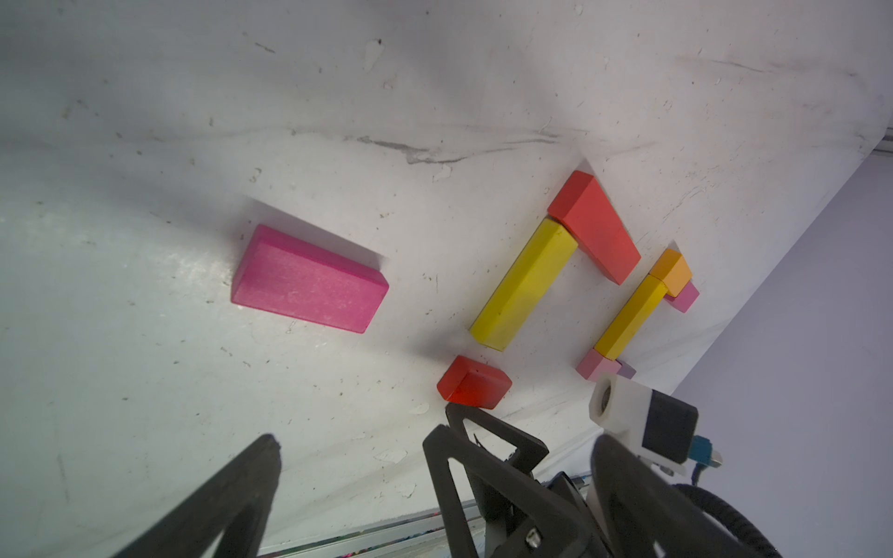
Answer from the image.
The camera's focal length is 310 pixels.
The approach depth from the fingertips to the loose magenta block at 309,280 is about 55 millimeters.
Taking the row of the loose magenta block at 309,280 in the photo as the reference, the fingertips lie below it.
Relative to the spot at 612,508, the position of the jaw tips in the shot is higher.
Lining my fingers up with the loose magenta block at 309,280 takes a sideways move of 55 millimeters left.
